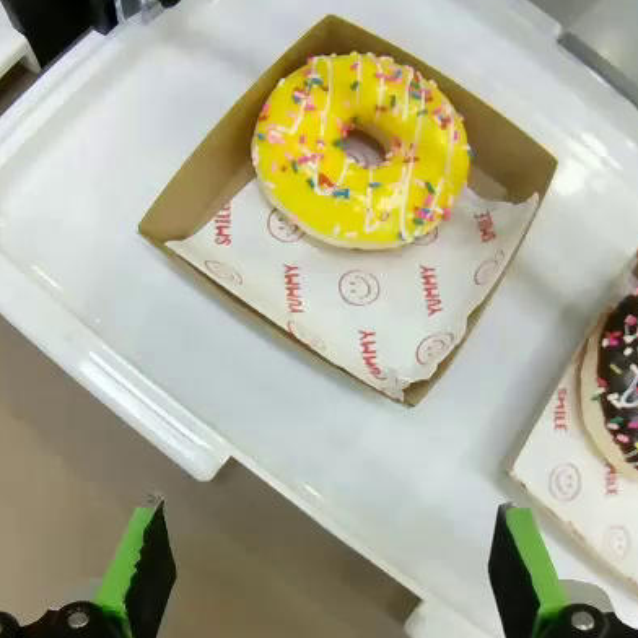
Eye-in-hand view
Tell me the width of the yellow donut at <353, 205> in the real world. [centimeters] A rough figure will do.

9 centimeters

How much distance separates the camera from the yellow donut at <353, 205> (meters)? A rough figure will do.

0.23 meters

